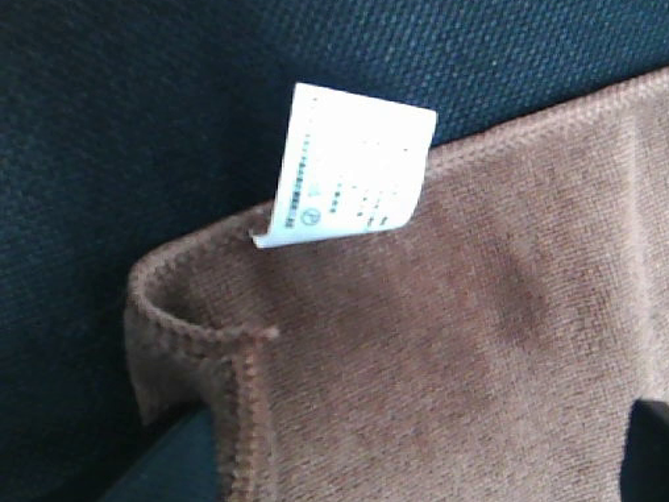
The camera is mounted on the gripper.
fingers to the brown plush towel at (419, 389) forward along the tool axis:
2.1cm
